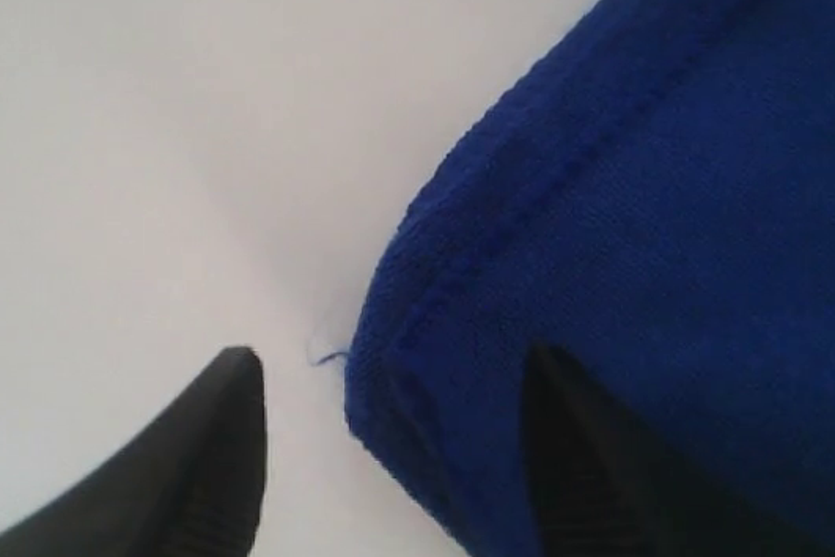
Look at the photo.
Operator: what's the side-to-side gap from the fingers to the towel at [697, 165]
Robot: Roughly 6.3 centimetres right.
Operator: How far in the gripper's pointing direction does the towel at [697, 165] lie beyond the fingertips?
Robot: 5.0 centimetres forward.
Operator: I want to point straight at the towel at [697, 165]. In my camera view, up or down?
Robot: Move the hand up.
